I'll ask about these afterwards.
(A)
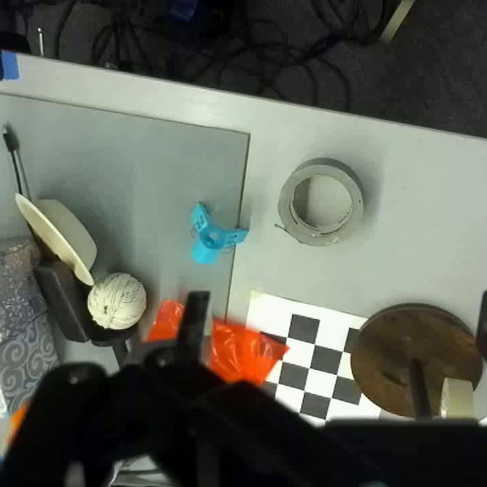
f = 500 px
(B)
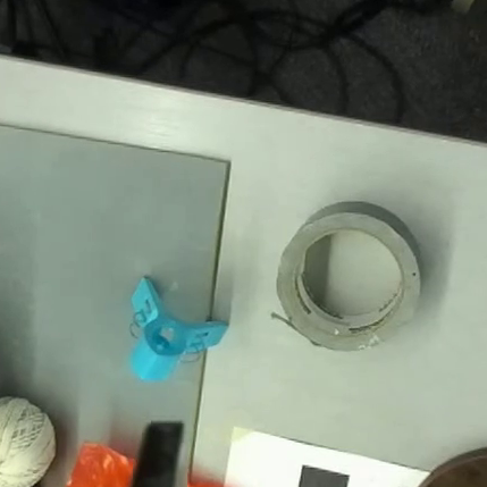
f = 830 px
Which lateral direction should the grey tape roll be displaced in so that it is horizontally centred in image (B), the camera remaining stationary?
left
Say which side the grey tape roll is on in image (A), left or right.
right
